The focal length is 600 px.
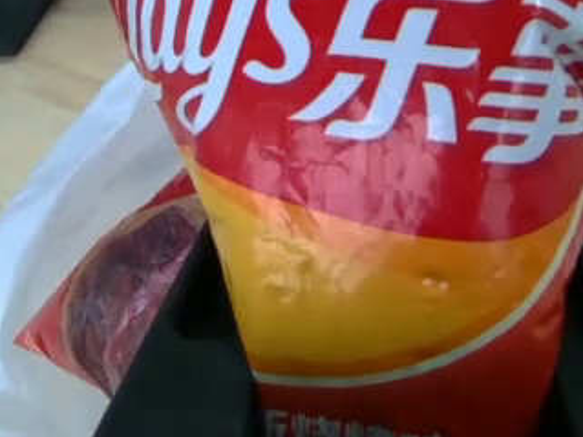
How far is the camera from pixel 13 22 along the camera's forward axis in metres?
0.502

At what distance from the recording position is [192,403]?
0.073 metres

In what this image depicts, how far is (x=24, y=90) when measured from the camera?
46.2 centimetres

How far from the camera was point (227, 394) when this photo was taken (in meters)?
0.074
